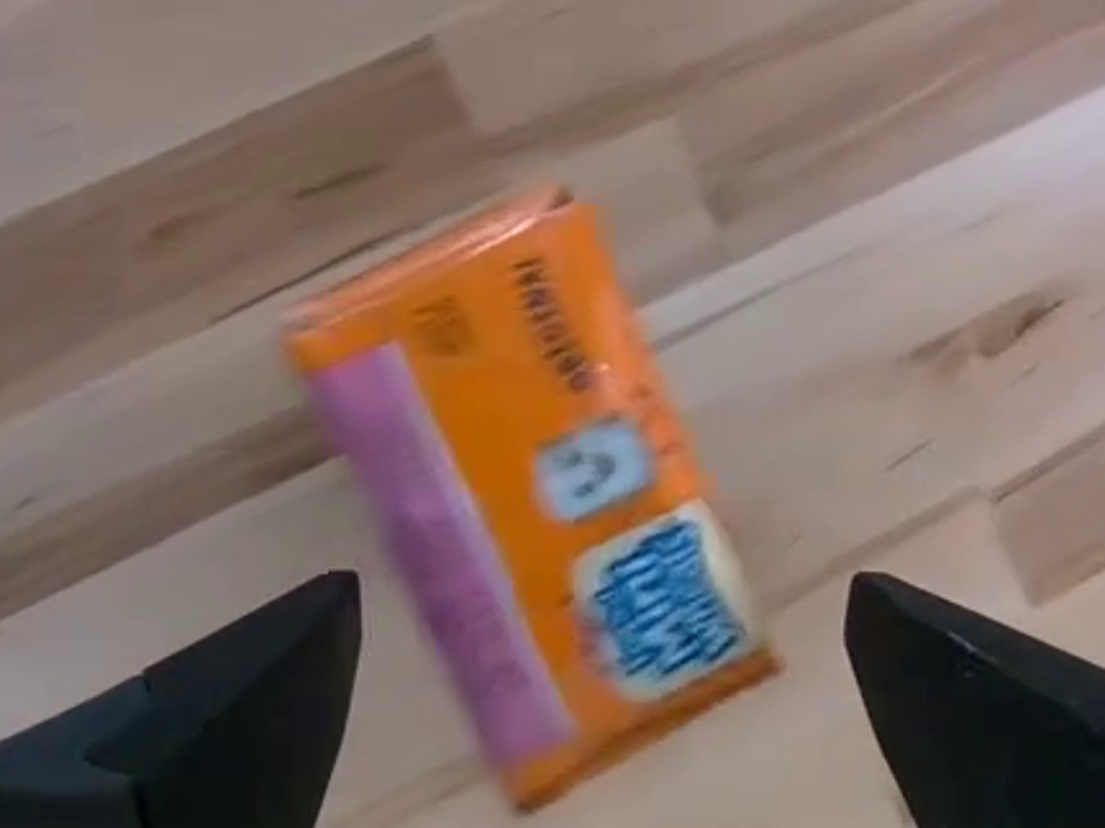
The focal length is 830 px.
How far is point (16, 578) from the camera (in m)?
0.217
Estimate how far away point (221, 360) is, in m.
0.219
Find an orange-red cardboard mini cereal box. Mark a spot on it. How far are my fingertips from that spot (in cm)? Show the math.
Where the fingertips would meet: pixel (616, 613), depth ≈ 11.0 cm
Orange-red cardboard mini cereal box: pixel (534, 488), depth ≈ 10.6 cm
Forward = object depth - fingertip depth = 10.6 - 11.0 = -0.4 cm
Right of the fingertips ≈ -1.1 cm
Down from the fingertips ≈ -1.7 cm
Distance = √(forward² + right² + down²) = √((-0.4)² + (-1.1)² + (-1.7)²) = 2.1 cm
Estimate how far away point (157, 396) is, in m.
0.217
